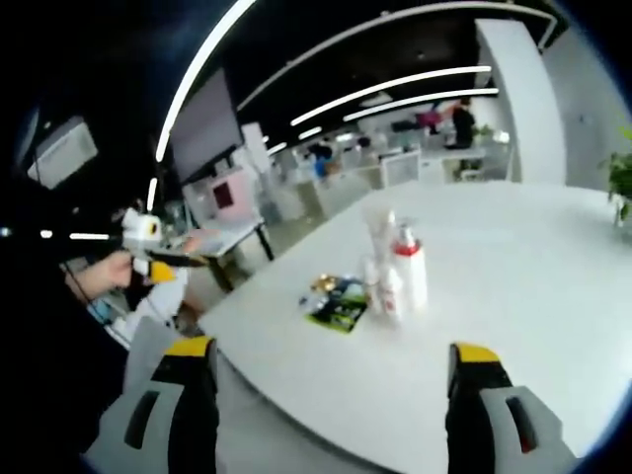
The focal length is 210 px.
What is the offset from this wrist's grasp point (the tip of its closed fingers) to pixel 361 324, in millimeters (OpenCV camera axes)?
(49, 84, 230)

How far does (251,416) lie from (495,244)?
63.4 cm

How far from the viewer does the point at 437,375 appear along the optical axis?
21.7 cm

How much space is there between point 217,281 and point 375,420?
177.0 centimetres

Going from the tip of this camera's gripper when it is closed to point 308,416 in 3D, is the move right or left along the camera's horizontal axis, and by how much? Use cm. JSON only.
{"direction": "left", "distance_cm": 3.9}

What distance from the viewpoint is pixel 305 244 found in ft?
2.645

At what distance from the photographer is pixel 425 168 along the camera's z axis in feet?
6.796

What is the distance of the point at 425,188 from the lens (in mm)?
1009

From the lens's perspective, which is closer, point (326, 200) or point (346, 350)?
point (346, 350)

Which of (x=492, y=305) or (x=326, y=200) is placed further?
(x=326, y=200)

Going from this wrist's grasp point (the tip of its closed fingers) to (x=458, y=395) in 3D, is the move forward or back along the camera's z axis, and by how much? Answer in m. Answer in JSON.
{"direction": "back", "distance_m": 0.073}

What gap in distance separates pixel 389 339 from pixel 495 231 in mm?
445

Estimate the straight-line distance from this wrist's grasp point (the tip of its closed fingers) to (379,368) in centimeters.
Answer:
19.4

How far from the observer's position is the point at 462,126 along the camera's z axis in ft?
10.049

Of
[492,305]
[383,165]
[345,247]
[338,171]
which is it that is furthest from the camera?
[338,171]

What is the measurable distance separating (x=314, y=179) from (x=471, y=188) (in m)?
2.576

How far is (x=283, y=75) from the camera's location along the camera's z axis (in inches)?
107.11

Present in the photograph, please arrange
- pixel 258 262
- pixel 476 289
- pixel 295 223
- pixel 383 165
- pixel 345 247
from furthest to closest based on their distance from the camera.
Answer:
1. pixel 295 223
2. pixel 258 262
3. pixel 383 165
4. pixel 345 247
5. pixel 476 289

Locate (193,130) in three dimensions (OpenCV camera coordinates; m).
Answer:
(-0.591, -0.508, 0.666)

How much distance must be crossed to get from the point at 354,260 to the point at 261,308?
283 millimetres

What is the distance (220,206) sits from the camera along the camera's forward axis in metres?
0.909

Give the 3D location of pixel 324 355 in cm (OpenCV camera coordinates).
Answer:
(-0.7, 18.2, 31.8)

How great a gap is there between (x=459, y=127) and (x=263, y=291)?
4.581m

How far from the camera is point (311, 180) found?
3.170 metres

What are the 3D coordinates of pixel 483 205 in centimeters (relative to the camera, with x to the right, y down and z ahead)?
(57.8, -15.5, 61.7)

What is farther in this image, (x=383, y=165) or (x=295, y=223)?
(x=295, y=223)

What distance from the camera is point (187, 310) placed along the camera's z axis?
1.382m
